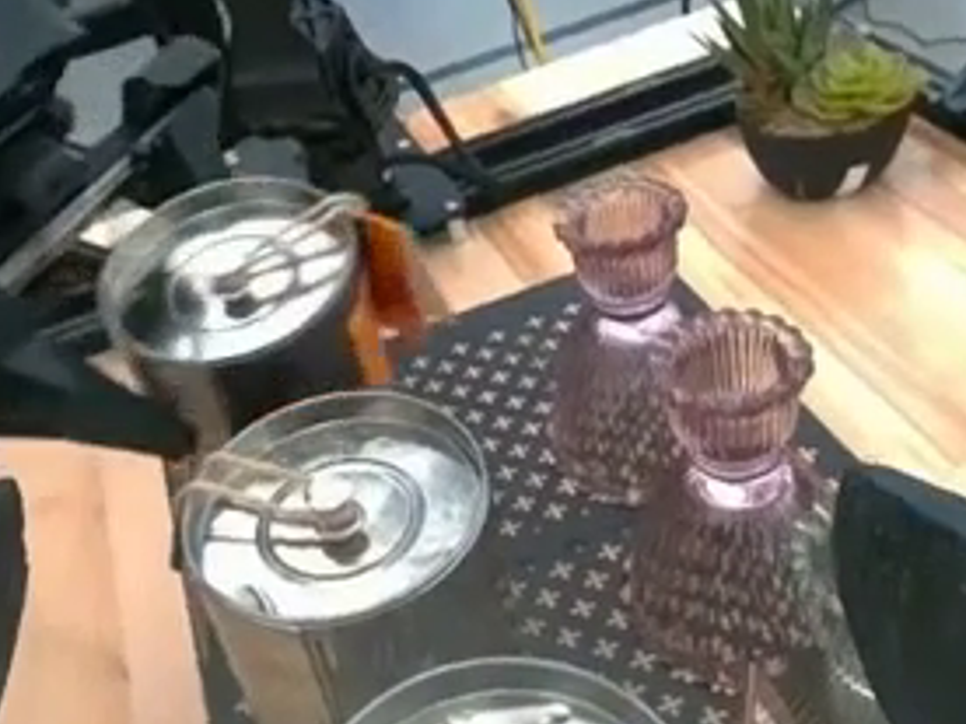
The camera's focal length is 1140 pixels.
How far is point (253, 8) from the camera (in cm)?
66.0
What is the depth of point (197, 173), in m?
0.39
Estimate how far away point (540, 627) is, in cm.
34.2
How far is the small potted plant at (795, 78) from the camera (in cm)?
69.7
